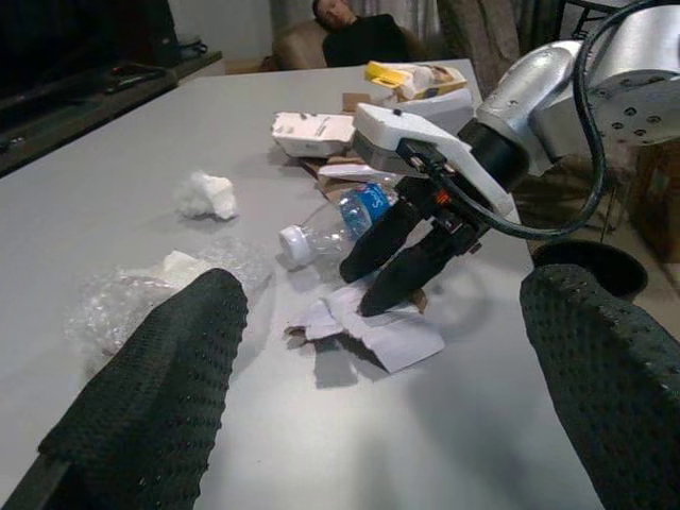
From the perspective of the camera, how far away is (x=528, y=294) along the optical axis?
97mm

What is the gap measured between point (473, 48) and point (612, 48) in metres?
1.07

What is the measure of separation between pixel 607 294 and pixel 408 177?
0.21 meters

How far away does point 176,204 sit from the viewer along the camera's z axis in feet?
1.48

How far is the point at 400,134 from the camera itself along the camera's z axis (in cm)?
21.7

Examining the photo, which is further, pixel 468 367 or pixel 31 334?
pixel 31 334

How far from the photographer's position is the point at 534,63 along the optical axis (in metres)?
0.25

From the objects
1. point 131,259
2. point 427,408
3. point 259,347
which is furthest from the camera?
point 131,259

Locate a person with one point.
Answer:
(366, 27)

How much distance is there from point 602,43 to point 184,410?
0.876 ft

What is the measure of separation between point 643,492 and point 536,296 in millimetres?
40

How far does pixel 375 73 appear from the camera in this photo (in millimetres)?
666

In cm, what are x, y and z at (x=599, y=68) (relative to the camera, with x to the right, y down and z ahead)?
(13.1, -9.7, 22.5)

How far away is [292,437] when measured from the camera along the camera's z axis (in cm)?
23.2

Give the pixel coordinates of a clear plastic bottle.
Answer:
[330, 218]

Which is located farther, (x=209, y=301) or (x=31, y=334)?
(x=31, y=334)

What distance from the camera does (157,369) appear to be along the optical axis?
6.4 cm

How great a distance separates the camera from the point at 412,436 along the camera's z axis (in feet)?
0.74

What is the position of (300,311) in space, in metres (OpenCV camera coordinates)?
(-0.033, 0.040, 0.314)
